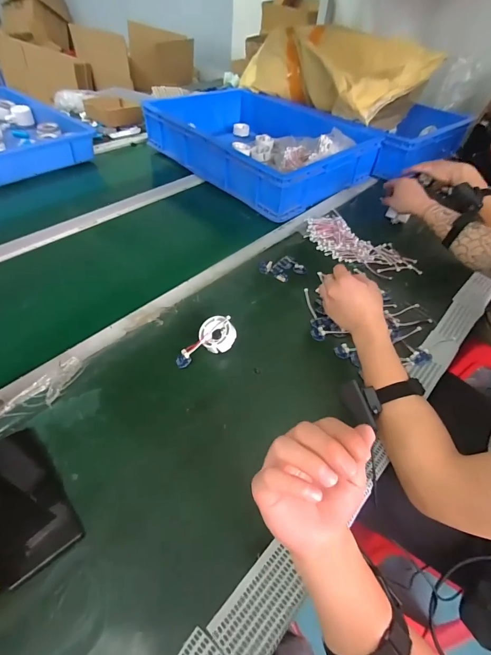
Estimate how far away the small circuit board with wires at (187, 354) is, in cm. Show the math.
Opposite edges: (198, 340), (181, 369)
Real span ≈ 5.2 cm
Span in the image = √((198 - 181)² + (369 - 340)²) = 34 px
Focal length ≈ 350 px
Depth = focal length × real span / span in the image = 350 × 5.2 / 34 = 53.5 cm
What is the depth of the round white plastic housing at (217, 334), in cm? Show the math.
Opposite edges: (198, 335), (236, 335)
Real span ≈ 6.2 cm
Span in the image = 236 - 198 = 38 px
Depth = focal length × real span / span in the image = 350 × 6.2 / 38 = 57.1 cm
